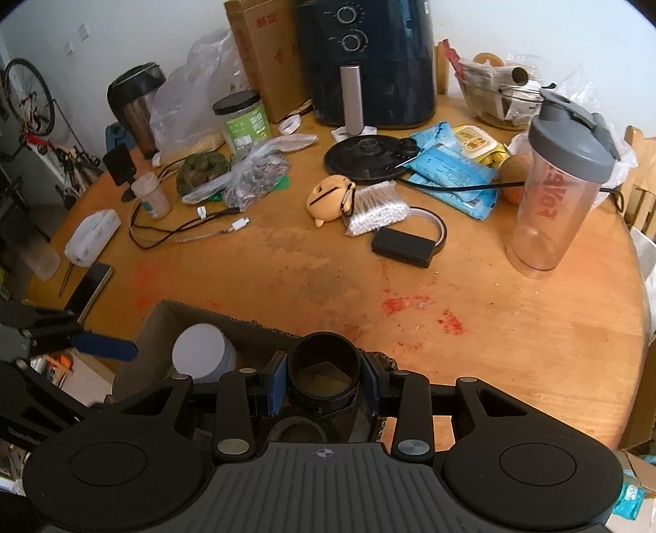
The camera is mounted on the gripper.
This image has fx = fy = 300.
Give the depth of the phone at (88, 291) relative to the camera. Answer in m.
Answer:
Approx. 0.425 metres
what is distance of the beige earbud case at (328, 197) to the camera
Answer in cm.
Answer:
Approx. 36.0 centimetres
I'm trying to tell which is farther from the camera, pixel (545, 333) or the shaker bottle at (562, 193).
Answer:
Pixel (545, 333)
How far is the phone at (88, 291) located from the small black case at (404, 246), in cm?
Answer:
Approx. 50.1 centimetres
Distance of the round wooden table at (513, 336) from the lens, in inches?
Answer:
Approx. 10.5 inches
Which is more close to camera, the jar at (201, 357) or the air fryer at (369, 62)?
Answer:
The jar
